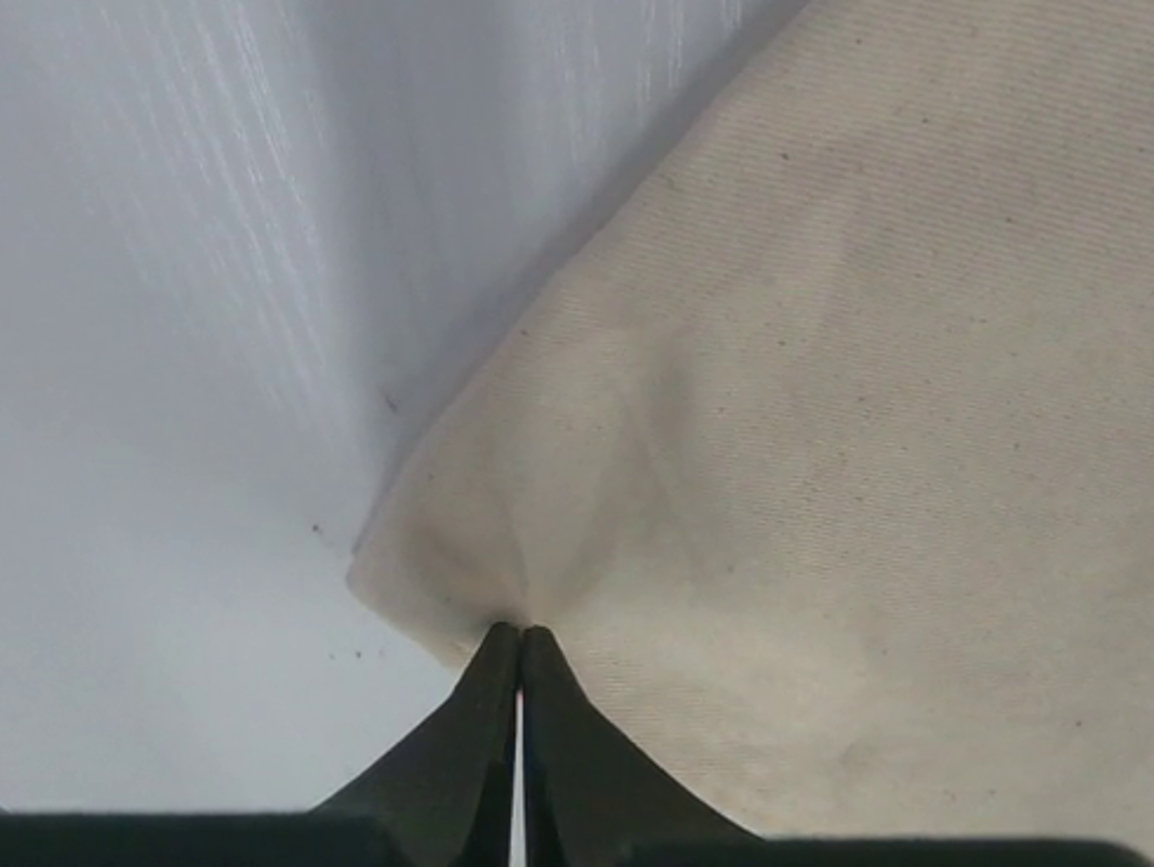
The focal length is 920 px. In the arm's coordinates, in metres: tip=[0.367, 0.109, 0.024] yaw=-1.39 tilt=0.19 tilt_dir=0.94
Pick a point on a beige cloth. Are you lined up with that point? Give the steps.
Beige cloth: at (865, 462)
Going straight down, the gripper lands at: (528, 604)
Gap right in the picture ≈ 0.046 m
Gap up in the picture ≈ 0.036 m
Picture right, in the arm's axes = (cos(yaw), sin(yaw)) = (cos(-1.39), sin(-1.39)) = (0.180, -0.984)
Picture up, in the arm's axes = (-sin(yaw), cos(yaw)) = (0.984, 0.180)
Move = gap right × picture right + gap up × picture up = 0.046 × (0.180, -0.984) + 0.036 × (0.984, 0.180) = (0.044, -0.039) m
Goal = tip + move = (0.367, 0.109) + (0.044, -0.039) = (0.411, 0.070) m
Length of the move = √(0.044² + (-0.039)²) = 0.059 m
Lined up (within 0.02 m)? 0.059 ≥ 0.02, so no
